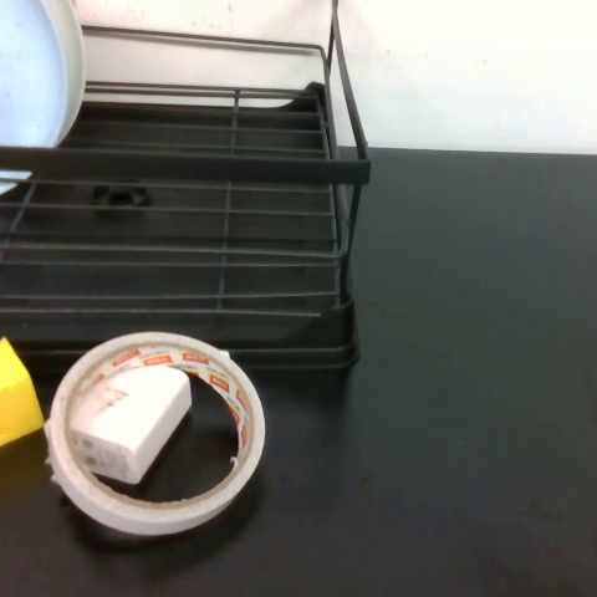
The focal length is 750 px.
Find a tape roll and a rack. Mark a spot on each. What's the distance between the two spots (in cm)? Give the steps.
Tape roll: pixel (129, 515), depth ≈ 32.0 cm
Rack: pixel (202, 218), depth ≈ 52.4 cm
Offset in the image plane ≈ 15.3 cm
Depth offset = 52.4 - 32.0 = 20.4 cm
Total distance = sqrt(offset in the image plane^2 + depth offset^2) = sqrt(15.3^2 + 20.4^2) = 25.5 cm
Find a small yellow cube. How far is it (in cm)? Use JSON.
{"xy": [16, 416], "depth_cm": 36.8}
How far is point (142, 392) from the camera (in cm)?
36.7
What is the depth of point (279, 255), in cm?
49.9
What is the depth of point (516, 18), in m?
0.636
